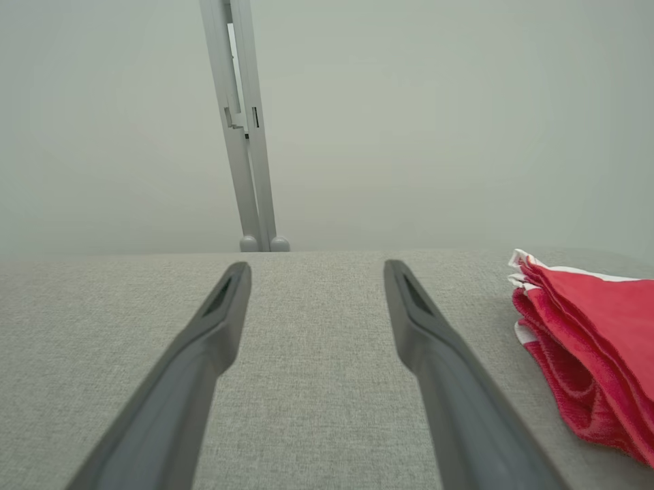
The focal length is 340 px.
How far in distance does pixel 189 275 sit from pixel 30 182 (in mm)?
601

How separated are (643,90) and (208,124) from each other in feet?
2.475

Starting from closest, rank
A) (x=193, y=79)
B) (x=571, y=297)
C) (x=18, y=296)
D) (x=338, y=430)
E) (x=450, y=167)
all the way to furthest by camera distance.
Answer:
(x=338, y=430)
(x=571, y=297)
(x=18, y=296)
(x=193, y=79)
(x=450, y=167)

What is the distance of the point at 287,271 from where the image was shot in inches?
14.46

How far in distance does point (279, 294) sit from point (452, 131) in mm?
460

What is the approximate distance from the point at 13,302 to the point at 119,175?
0.410 meters

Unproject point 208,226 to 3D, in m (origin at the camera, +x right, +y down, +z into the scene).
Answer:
(-0.259, -0.040, 0.718)

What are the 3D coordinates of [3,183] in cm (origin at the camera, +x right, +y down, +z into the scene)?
(-71.3, -13.7, 67.2)

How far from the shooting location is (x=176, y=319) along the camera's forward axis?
11.50 inches

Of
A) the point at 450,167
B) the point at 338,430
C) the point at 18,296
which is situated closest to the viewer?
the point at 338,430

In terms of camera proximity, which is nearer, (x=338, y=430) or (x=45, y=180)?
(x=338, y=430)

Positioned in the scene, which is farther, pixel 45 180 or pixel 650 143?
pixel 45 180

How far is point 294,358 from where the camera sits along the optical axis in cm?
25.3

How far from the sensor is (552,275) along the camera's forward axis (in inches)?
9.91

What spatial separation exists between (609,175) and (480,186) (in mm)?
234

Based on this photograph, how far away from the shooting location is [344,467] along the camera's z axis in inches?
7.32

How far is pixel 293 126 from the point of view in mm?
607

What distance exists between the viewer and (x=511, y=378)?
0.784 ft

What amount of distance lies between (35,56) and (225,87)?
35.6 centimetres

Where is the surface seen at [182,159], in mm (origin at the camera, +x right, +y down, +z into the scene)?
(-287, -170, 647)

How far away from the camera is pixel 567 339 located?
20.9cm

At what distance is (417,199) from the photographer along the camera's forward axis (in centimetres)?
66.7

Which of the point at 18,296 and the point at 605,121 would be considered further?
the point at 605,121
